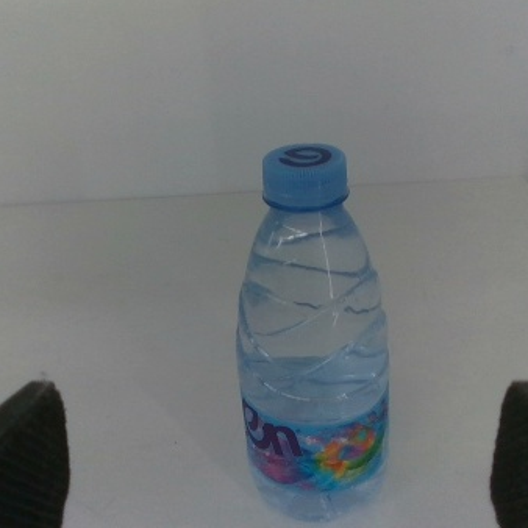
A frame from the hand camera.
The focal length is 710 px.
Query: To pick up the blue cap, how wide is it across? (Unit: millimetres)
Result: 29 millimeters
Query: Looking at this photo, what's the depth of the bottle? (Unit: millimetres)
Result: 267 millimeters
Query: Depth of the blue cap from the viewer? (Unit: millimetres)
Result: 249 millimeters
